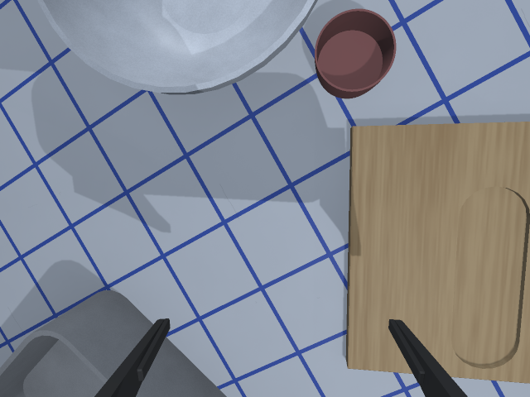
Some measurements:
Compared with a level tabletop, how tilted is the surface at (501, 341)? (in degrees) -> 0
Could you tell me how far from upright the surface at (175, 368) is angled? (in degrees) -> 0
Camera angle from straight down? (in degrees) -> 11
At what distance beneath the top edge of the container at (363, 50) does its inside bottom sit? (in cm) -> 2
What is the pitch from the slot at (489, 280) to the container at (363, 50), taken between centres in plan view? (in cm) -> 16
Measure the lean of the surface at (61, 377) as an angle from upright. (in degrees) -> 90
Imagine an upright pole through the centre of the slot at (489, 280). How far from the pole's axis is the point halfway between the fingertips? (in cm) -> 12
